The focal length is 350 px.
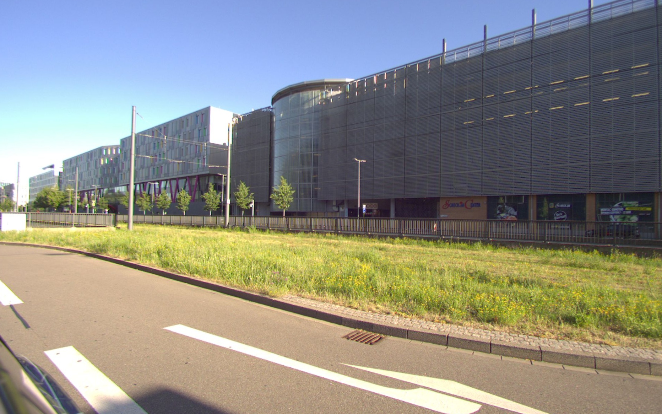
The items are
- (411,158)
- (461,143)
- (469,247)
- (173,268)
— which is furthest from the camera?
(411,158)

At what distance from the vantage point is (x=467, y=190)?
50056mm

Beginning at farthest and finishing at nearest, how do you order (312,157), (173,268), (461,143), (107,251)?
(312,157) → (461,143) → (107,251) → (173,268)

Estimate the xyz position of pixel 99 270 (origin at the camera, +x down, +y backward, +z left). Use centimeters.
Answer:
(169, -973, 639)

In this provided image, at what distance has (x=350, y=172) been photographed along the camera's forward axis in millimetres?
58471

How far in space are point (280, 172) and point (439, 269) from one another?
195 ft

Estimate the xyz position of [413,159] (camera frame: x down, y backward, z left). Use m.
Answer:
(-6.39, -49.56, -11.60)

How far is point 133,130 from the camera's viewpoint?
86.8 feet

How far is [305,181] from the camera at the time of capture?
63.2m

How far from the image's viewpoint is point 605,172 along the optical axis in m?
35.7

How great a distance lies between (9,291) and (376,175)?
1926 inches

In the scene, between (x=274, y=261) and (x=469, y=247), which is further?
(x=469, y=247)

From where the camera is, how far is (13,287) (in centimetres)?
710

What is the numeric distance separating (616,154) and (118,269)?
142 feet

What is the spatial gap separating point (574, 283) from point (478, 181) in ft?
125

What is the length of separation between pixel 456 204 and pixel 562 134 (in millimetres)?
13727

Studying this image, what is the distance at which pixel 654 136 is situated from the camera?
33.4m

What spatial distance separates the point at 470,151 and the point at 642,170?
1643 centimetres

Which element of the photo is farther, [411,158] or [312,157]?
[312,157]

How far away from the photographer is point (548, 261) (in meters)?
12.8

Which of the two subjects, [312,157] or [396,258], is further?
[312,157]

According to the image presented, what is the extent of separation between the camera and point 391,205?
6638 cm

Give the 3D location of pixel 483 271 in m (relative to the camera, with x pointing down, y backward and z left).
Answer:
(1.61, -9.13, -3.91)
